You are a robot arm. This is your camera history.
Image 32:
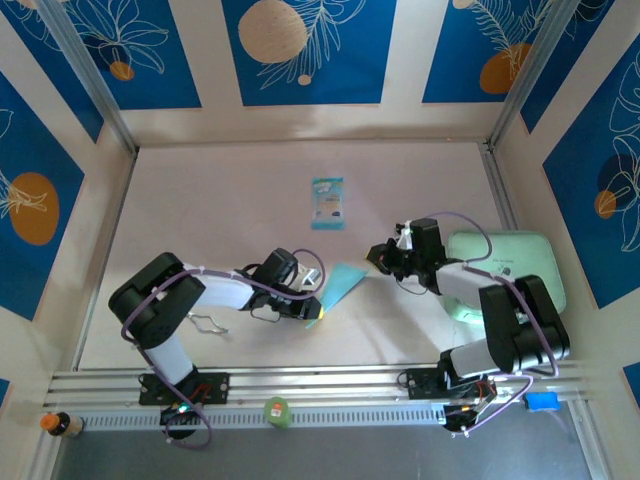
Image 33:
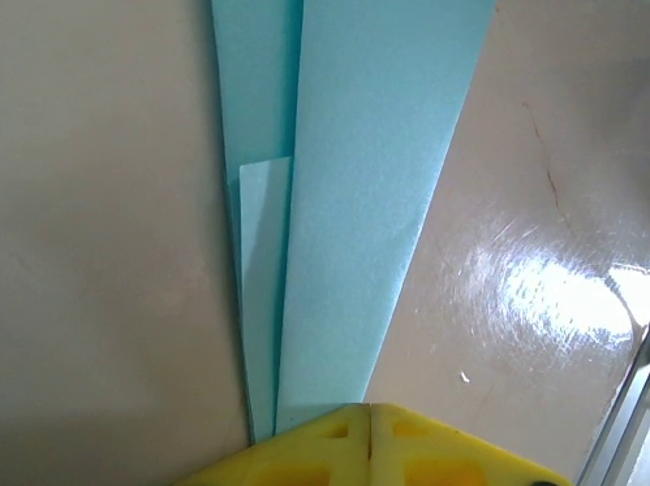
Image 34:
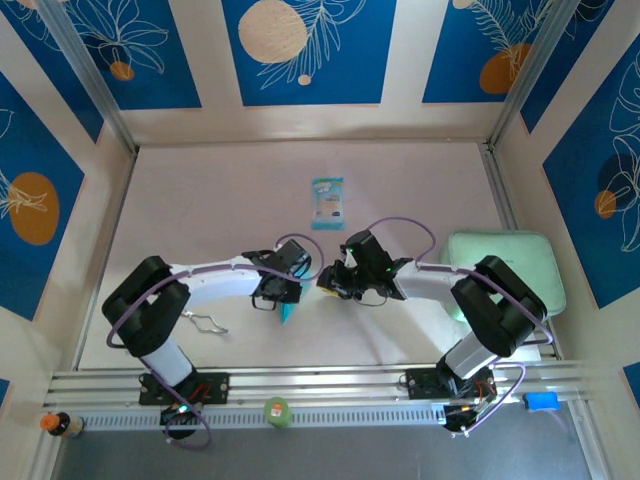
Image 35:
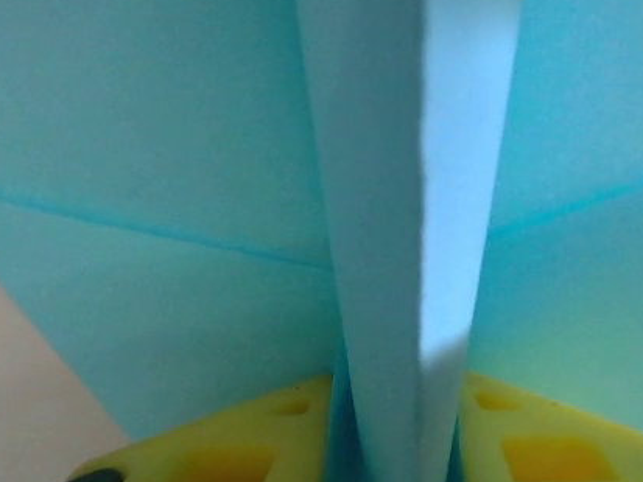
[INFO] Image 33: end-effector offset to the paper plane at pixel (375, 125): Right: 0.001 m, up: 0.052 m, forward: 0.016 m
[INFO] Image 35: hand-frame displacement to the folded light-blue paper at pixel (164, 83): Left: 0.031 m, up: 0.047 m, forward: 0.012 m
